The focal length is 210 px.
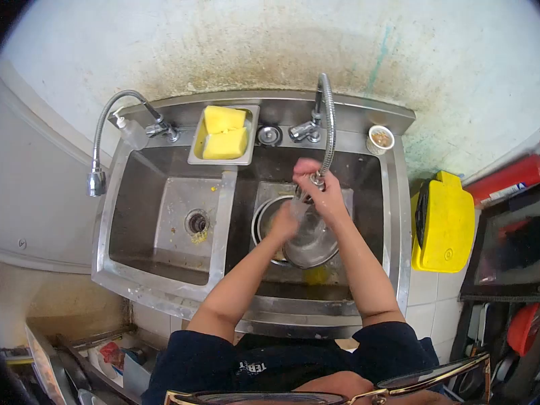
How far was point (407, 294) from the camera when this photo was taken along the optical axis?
412mm

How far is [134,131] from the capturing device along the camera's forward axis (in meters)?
0.559

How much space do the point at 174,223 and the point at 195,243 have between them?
136 millimetres

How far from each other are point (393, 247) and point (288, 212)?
28.9cm

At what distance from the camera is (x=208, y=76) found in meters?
0.444

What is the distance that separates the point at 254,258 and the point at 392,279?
0.358m

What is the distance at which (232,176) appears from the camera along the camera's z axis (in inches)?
21.97

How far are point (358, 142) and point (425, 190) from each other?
422 mm

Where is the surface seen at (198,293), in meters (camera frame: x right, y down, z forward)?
(-0.191, 0.237, 0.485)

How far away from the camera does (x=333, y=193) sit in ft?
1.187

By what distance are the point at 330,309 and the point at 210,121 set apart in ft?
1.936

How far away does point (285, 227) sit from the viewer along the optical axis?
1.476ft

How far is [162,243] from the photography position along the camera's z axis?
0.818 metres

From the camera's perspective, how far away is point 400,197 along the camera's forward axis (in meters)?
0.479

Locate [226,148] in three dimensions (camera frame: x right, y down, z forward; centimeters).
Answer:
(-10.7, -13.1, 49.2)

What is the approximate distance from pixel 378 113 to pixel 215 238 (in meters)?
0.549

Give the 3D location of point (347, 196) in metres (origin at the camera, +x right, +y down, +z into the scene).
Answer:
(0.313, -0.025, 0.804)

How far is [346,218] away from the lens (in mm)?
360
